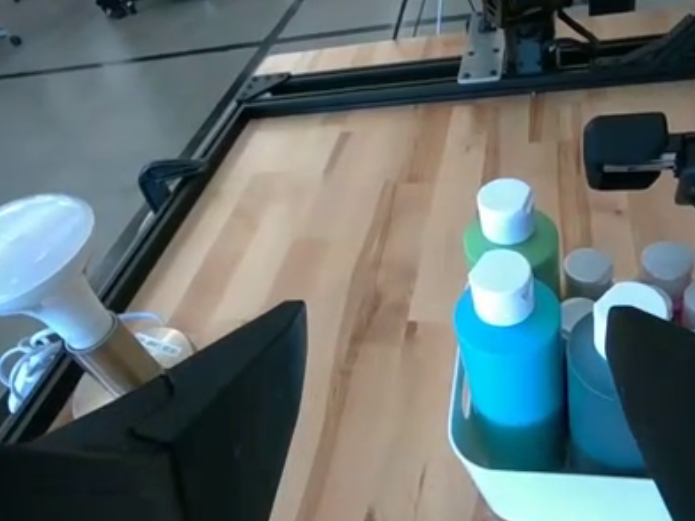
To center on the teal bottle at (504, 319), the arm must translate right.
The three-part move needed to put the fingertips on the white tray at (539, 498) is 5.8 centimetres to the right, 17.5 centimetres down and 13.1 centimetres forward.
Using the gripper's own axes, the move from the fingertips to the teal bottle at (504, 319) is 3.2 centimetres to the right, 6.8 centimetres down and 12.4 centimetres forward.
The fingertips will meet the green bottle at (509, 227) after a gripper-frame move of 4.0 centimetres to the right, 4.1 centimetres down and 16.7 centimetres forward.
